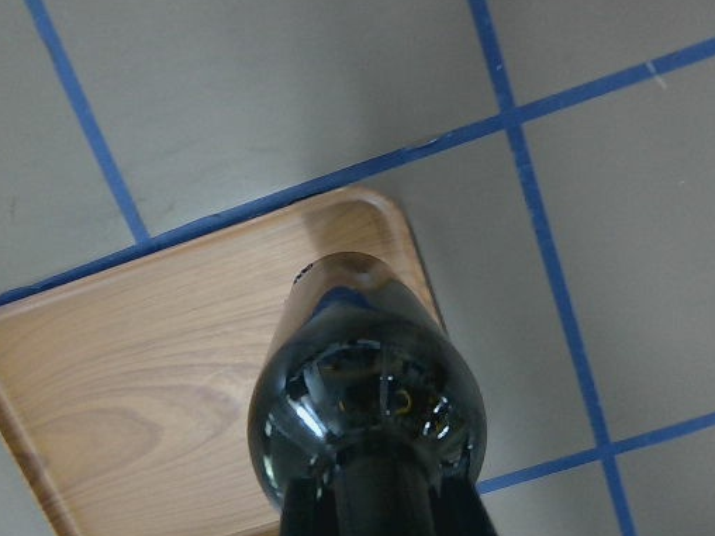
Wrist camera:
1. If you stretched a string from point (x=383, y=107) straight to point (x=614, y=59), how long would it be?
about 138 mm
2. Give me the depth of point (x=383, y=107).
about 399 mm
3. Give the 3D distance separating point (x=542, y=207) and point (x=196, y=76).
about 228 mm
